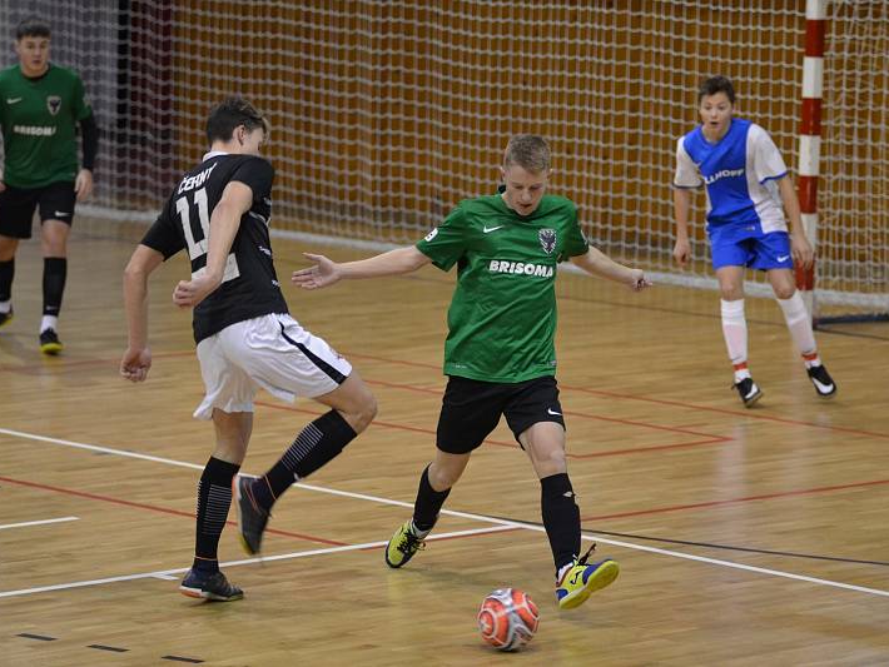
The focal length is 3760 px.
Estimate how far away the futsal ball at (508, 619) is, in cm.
1101.0
